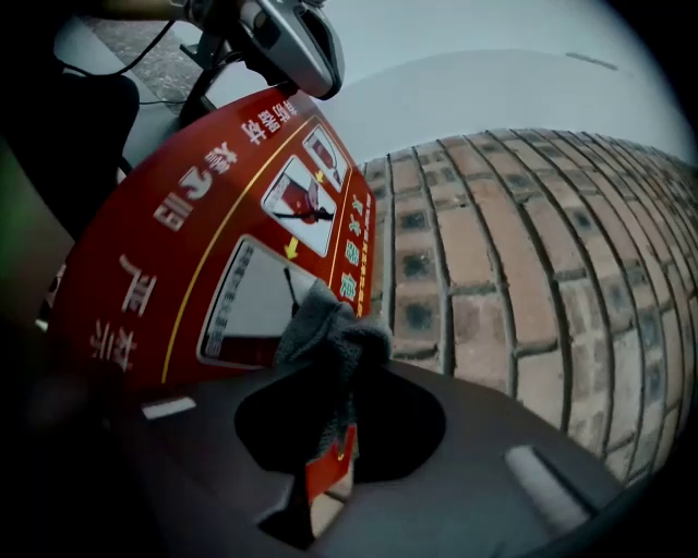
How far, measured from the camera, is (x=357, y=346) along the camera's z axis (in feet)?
0.318

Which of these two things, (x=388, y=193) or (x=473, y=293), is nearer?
(x=473, y=293)

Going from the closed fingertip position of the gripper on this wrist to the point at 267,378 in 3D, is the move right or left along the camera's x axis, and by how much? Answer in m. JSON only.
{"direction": "left", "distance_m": 0.026}

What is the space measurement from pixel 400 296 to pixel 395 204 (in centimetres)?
15.7

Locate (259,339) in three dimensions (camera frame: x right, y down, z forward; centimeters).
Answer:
(-4.2, 3.2, 7.1)

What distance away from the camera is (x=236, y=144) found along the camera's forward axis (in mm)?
66

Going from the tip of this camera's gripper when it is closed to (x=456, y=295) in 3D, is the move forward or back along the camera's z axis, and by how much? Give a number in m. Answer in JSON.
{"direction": "forward", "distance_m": 0.042}

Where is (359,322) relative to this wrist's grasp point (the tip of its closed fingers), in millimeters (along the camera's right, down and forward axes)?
(15, -22, -5)

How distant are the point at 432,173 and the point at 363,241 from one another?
197 millimetres

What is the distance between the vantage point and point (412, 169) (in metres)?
0.273

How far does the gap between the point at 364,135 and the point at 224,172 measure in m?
0.390

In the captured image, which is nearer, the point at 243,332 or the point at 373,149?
the point at 243,332

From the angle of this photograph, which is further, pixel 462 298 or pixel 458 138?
pixel 458 138

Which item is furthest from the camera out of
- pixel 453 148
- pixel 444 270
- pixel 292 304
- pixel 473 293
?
pixel 453 148

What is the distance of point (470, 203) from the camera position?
183 millimetres

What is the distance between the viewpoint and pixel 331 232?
0.135m

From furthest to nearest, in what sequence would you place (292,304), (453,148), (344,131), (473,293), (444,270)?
(344,131) → (453,148) → (444,270) → (473,293) → (292,304)

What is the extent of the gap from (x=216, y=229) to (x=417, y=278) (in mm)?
183

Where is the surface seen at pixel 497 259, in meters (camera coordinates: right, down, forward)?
(0.160, -0.015, 0.139)

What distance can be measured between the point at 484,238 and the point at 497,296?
0.071 meters

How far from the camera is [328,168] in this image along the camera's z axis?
0.481 ft

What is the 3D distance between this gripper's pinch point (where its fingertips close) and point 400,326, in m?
0.086

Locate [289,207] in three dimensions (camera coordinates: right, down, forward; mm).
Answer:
(-37, -43, 99)

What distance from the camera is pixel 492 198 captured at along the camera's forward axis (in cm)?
16.7

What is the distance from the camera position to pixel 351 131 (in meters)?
0.315

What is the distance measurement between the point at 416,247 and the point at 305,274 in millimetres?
149

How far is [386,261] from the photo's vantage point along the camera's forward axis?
21.0 cm
